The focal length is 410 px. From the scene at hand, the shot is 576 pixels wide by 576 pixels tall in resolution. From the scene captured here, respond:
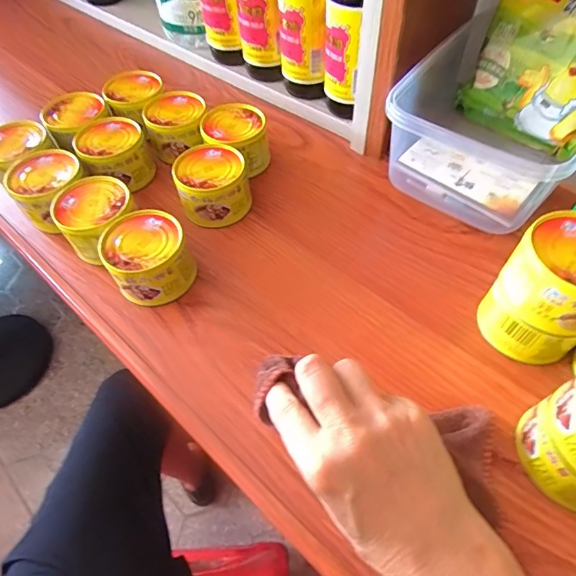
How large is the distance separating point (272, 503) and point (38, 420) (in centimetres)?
119.6

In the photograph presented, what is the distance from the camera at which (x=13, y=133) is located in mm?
467

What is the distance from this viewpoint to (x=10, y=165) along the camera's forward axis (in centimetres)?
43.4

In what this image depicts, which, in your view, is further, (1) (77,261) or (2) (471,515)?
(1) (77,261)

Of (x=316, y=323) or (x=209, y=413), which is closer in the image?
(x=209, y=413)

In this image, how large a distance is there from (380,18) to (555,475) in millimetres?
384

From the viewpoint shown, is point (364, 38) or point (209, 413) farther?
point (364, 38)

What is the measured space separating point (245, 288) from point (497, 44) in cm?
36.8

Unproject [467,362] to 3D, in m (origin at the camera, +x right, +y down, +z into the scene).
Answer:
(0.145, 0.060, 0.326)

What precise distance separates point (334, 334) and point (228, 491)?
84.2 centimetres

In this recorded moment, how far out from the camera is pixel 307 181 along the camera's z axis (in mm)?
460

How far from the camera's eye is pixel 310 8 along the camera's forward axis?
43.0cm

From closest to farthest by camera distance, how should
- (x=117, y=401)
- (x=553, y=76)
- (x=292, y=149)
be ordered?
(x=553, y=76), (x=292, y=149), (x=117, y=401)

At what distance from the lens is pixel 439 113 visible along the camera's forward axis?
18.76 inches

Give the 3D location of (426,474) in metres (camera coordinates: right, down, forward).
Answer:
(0.070, 0.094, 0.205)

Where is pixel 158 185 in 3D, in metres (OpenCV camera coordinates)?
(-0.154, -0.121, 0.481)

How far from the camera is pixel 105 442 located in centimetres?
57.6

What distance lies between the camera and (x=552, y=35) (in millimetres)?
391

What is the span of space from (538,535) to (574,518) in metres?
0.028

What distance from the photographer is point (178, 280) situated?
35.4cm

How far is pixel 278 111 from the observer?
54.9 cm

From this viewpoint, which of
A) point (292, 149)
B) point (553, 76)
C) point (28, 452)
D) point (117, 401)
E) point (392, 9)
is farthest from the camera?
point (28, 452)

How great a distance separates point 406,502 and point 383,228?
0.911ft
